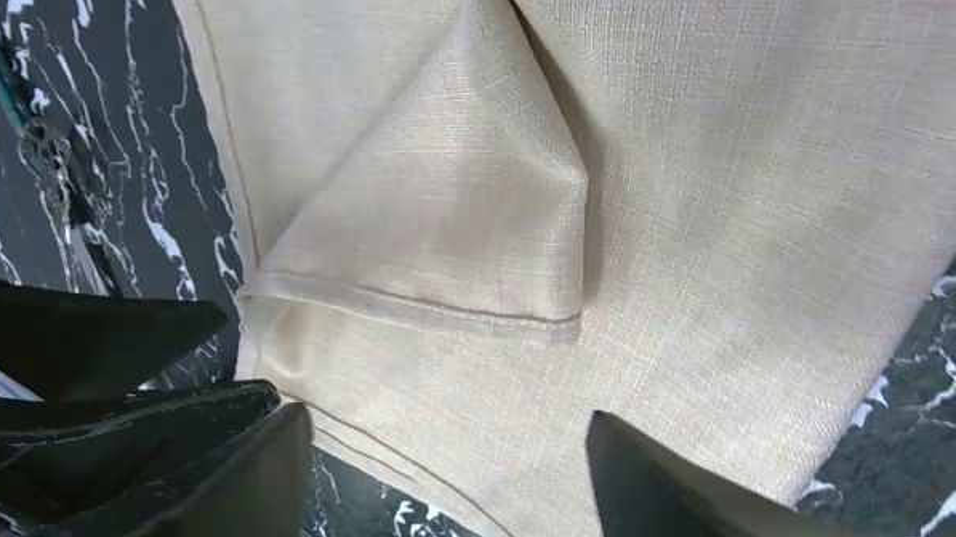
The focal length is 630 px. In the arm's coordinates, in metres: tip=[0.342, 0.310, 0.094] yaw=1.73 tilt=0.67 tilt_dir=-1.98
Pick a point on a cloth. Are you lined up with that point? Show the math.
Cloth: at (548, 186)
Where the gripper would land if it went straight down: (543, 326)
Gap right in the picture ≈ -0.007 m
Gap up in the picture ≈ 0.039 m
Picture right, in the arm's axes = (cos(yaw), sin(yaw)) = (cos(1.73), sin(1.73)) = (-0.159, 0.987)
Picture up, in the arm's axes = (-sin(yaw), cos(yaw)) = (-0.987, -0.159)
Move = gap right · picture right + gap up · picture up = -0.007 · (-0.159, 0.987) + 0.039 · (-0.987, -0.159) = (-0.037, -0.013) m
New position = tip + move = (0.342, 0.310) + (-0.037, -0.013) = (0.305, 0.297) m
Length of the move = √((-0.037)² + (-0.013)²) = 0.039 m
Lined up (within 0.02 m)? 0.039 ≥ 0.02, so no
